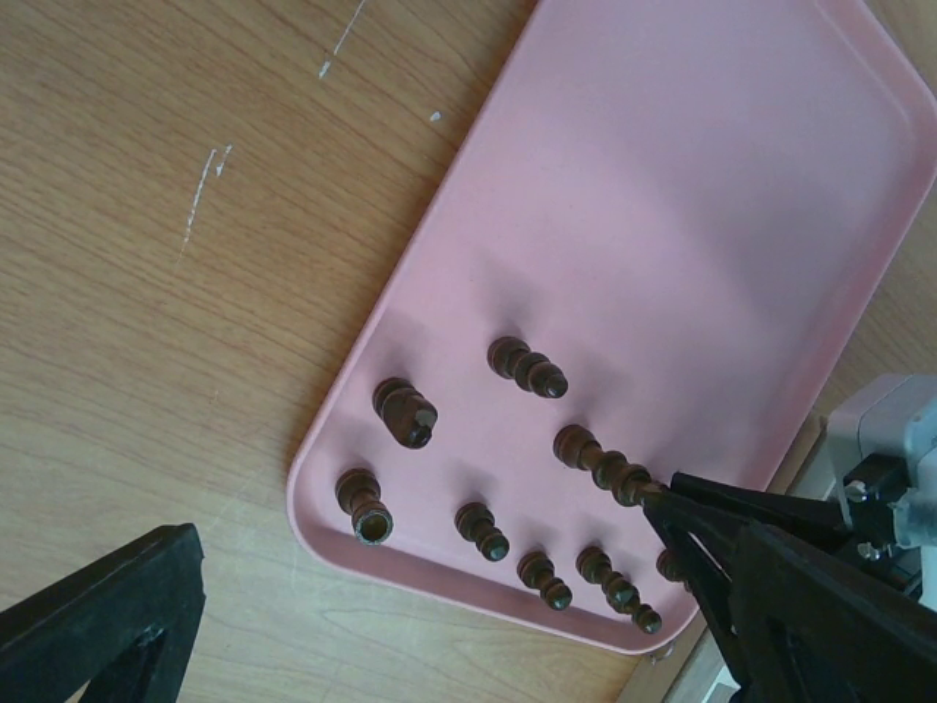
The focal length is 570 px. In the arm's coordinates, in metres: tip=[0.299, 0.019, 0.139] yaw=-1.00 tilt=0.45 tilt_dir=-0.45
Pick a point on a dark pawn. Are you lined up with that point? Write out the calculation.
Dark pawn: at (404, 410)
Spot straight below the gripper: (343, 392)
Offset right in the image ≈ 0.018 m
Offset up in the image ≈ -0.004 m
Image right, in the arm's axes = (cos(yaw), sin(yaw)) = (cos(-1.00), sin(-1.00)) = (0.540, -0.841)
Image up, in the arm's axes = (-sin(yaw), cos(yaw)) = (0.841, 0.540)
Move = offset right × image right + offset up × image up = 0.018 × (0.540, -0.841) + (-0.004) × (0.841, 0.540) = (0.006, -0.017) m
Goal = tip + move = (0.299, 0.019) + (0.006, -0.017) = (0.305, 0.002) m
Distance to move = √(0.006² + (-0.017)²) = 0.018 m
Lined up (within 0.02 m)? 0.018 < 0.02, so yes
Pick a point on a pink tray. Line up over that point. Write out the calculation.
Pink tray: at (681, 194)
Spot straight below the gripper: (343, 392)
Offset right in the image ≈ 0.149 m
Offset up in the image ≈ 0.071 m
Image right, in the arm's axes = (cos(yaw), sin(yaw)) = (cos(-1.00), sin(-1.00)) = (0.540, -0.841)
Image up, in the arm's axes = (-sin(yaw), cos(yaw)) = (0.841, 0.540)
Move = offset right × image right + offset up × image up = 0.149 × (0.540, -0.841) + 0.071 × (0.841, 0.540) = (0.140, -0.087) m
Goal = tip + move = (0.299, 0.019) + (0.140, -0.087) = (0.439, -0.068) m
Distance to move = √(0.140² + (-0.087)²) = 0.165 m
Lined up before moving (within 0.02 m)? 0.165 ≥ 0.02, so no
